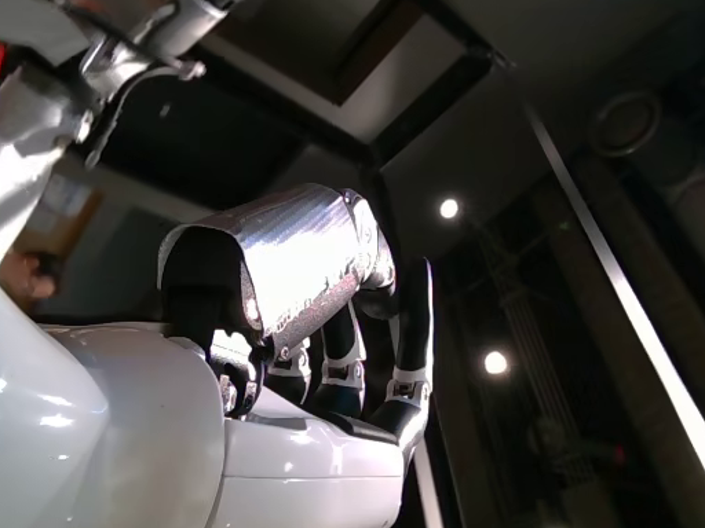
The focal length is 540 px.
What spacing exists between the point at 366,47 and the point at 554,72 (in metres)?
1.031

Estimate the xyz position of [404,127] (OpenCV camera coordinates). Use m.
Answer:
(0.088, -0.234, 0.927)

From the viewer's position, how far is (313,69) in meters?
2.982

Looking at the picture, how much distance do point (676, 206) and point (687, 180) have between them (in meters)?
0.151

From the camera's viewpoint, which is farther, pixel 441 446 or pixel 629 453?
pixel 629 453

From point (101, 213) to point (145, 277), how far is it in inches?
27.89

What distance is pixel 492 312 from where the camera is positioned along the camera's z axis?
3.750m

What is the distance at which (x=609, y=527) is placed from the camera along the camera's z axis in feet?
9.265

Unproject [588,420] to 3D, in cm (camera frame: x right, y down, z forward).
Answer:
(131.6, 87.3, 305.2)

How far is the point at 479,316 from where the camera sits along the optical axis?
382.4cm

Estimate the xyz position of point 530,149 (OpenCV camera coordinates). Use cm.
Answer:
(114.9, -74.3, 351.4)

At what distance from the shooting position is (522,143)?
3466 mm

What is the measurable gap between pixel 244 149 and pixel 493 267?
74.26 inches

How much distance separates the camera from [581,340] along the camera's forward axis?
3.209 metres

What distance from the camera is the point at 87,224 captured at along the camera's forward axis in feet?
13.330

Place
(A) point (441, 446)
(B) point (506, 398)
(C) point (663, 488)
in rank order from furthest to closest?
(B) point (506, 398), (C) point (663, 488), (A) point (441, 446)

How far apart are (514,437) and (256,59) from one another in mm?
2664

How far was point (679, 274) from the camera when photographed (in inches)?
113.18

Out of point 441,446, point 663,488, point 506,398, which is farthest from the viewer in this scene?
point 506,398

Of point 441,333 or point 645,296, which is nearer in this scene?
point 645,296

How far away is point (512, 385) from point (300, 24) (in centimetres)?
251.0

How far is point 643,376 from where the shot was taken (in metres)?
2.885
